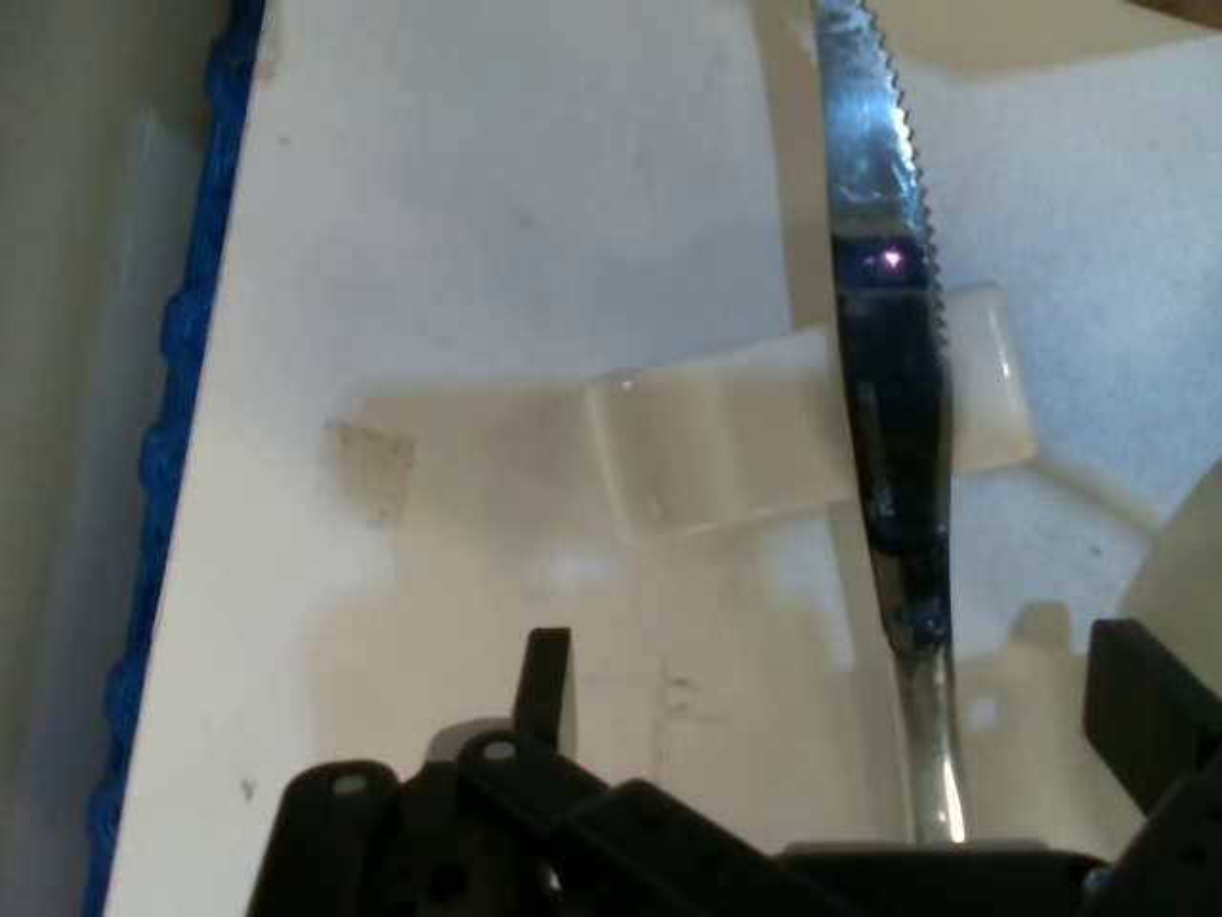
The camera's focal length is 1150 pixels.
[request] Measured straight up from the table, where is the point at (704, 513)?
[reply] Its height is 1.7 centimetres.
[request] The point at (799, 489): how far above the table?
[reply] It's 1.7 centimetres up.
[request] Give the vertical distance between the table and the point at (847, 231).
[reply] Its height is 2.3 centimetres.
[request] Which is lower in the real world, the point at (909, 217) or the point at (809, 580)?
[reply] The point at (809, 580) is lower.
